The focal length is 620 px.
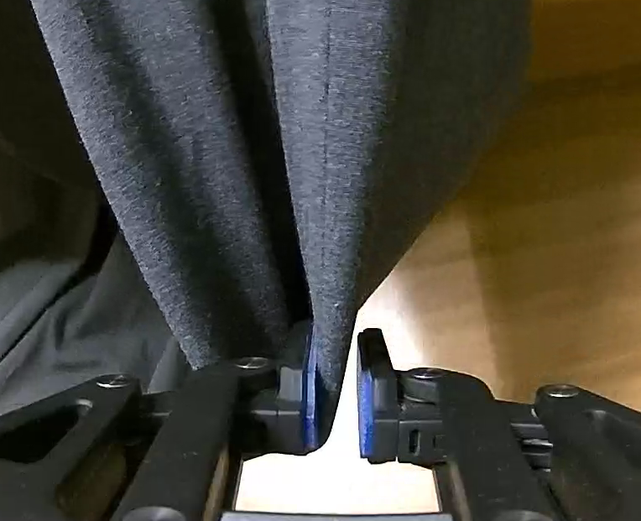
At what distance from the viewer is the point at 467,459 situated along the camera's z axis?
0.070 meters

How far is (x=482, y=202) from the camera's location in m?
0.375

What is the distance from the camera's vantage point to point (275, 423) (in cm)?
9.3

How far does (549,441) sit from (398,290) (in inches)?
11.58

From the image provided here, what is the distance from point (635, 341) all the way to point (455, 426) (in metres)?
0.298

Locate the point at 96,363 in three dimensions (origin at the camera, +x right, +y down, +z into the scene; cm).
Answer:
(-14.0, 6.7, 37.3)

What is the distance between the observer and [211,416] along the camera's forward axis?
0.264ft

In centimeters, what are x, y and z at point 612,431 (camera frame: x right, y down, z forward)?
(3.9, 2.4, 7.6)

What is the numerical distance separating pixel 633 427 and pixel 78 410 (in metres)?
0.076

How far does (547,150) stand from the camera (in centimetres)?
37.6

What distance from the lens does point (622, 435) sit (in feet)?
0.245

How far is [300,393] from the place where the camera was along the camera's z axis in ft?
0.318

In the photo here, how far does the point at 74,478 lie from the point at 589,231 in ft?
1.143

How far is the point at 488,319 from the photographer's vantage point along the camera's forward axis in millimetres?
353

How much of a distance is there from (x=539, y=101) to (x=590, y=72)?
0.044 meters

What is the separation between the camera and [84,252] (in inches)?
14.80

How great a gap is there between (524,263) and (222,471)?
0.318 meters

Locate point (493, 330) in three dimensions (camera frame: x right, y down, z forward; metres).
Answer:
(0.099, 0.041, 0.350)
